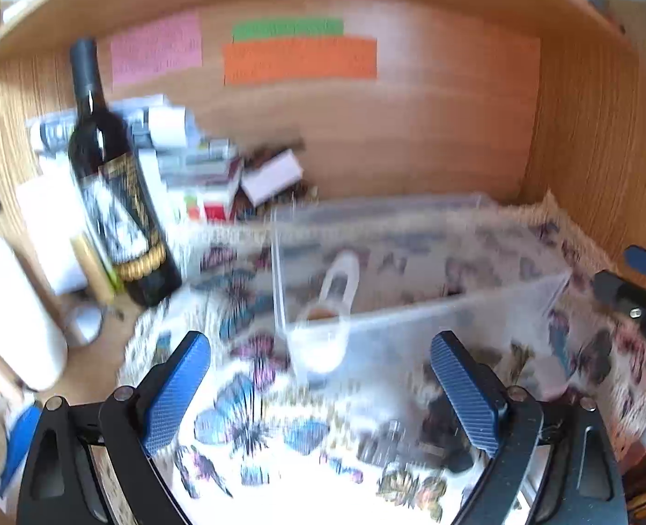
Along the camera's viewing axis, point (437, 160) is 40.4 cm out.
From the look of it, point (441, 50) is 29.6 cm from the camera.
Point (441, 50) lies at a distance from point (546, 215) of about 31.4 cm.
